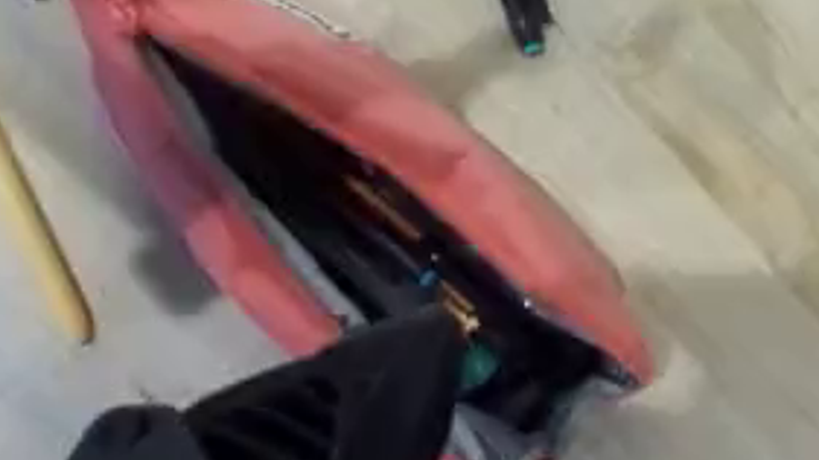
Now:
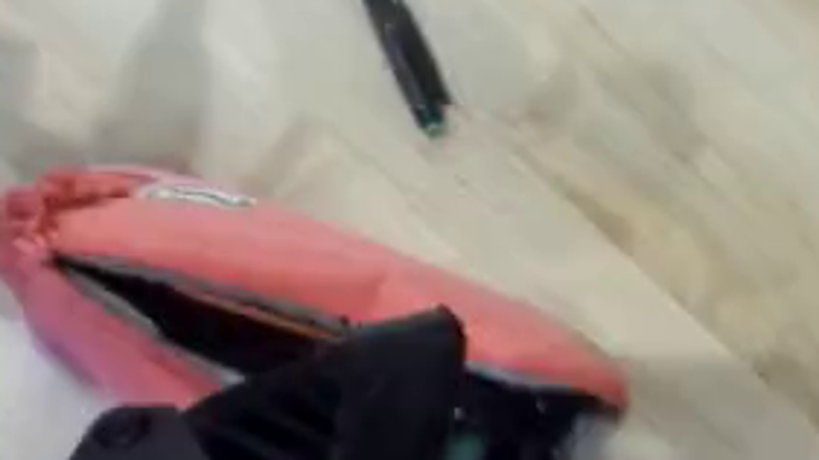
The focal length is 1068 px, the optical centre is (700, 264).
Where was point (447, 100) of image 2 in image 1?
[549, 21]
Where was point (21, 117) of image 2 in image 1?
out of view
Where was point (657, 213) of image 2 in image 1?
[755, 166]
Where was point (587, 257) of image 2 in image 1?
[676, 204]
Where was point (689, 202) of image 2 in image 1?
[790, 157]
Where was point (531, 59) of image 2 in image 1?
out of view
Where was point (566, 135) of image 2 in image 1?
[669, 71]
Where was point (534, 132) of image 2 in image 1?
[636, 65]
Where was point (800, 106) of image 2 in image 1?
out of view
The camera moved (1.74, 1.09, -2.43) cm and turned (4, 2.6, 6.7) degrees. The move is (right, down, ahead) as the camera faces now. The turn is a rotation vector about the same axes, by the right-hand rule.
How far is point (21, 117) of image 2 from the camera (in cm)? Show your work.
Same point in image 1: out of view, so can't triangulate
Estimated depth ≈ 41.9 cm
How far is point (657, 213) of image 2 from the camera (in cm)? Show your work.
Same point in image 1: (755, 166)
Lens distortion: small
Without the rotation = (755, 166) rotated by (-4, -2.6, -6.7) degrees = (699, 238)
Parallax in x = 699 − 657 = 42 px
Pixels from centre = 699 − 700 = -1 px
Depth = (focal length × move right − pixels from centre × move ahead) / parallax = (1068 × 1.74 − (-1) × (-2.43)) / 42 = (1858.32 − 2.43) / 42 = 1855.89 / 42 = 44.2 cm
